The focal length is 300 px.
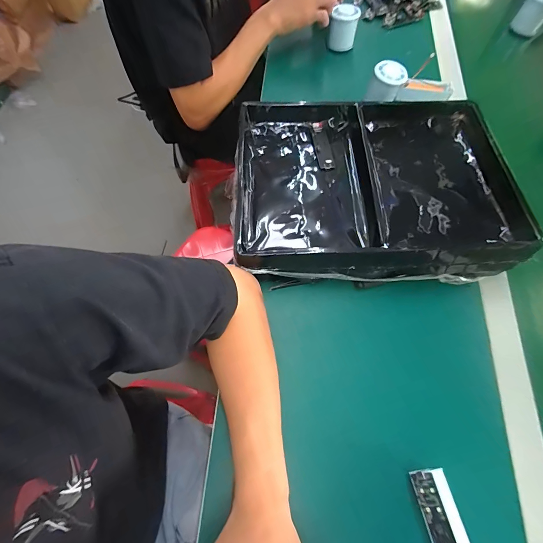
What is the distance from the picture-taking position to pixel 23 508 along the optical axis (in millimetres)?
198

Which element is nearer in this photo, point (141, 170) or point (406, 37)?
point (406, 37)

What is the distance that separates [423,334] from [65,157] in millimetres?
2014

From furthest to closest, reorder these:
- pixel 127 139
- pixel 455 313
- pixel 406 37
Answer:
pixel 127 139 > pixel 406 37 > pixel 455 313

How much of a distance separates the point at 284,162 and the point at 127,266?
30.7cm

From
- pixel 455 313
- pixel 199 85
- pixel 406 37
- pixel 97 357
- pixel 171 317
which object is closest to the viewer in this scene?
pixel 97 357

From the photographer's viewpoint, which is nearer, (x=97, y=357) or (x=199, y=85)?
(x=97, y=357)

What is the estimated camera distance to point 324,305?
1.420 ft

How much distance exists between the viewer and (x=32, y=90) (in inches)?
63.98

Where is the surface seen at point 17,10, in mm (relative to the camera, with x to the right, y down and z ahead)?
(-1297, -1331, 1525)

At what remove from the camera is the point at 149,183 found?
1820mm

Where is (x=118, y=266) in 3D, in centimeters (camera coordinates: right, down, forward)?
(-12.5, -0.4, 24.1)

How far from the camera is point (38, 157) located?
1607mm

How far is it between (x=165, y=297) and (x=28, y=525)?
203 millimetres

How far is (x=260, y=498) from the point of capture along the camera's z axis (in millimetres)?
296

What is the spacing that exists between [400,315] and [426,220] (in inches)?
5.33

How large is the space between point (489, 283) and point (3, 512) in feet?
1.911

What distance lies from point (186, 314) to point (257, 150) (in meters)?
0.298

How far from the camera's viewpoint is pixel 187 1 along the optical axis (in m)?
0.544

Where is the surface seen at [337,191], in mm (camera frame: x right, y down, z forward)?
(96, -116, 450)

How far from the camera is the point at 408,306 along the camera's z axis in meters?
0.416

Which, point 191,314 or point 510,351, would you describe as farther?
point 510,351

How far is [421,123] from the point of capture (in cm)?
51.9
